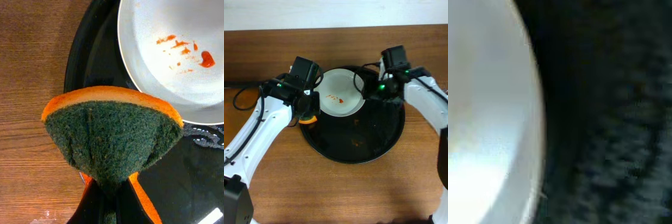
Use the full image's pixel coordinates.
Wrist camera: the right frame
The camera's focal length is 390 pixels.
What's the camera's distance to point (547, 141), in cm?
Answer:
15.3 cm
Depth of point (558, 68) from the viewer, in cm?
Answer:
14.9 cm
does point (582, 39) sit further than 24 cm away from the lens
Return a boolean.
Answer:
false
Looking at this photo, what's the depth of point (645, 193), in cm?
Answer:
14.4 cm
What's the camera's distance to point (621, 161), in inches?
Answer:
5.7 in
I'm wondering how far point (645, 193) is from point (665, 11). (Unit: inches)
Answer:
2.6 in
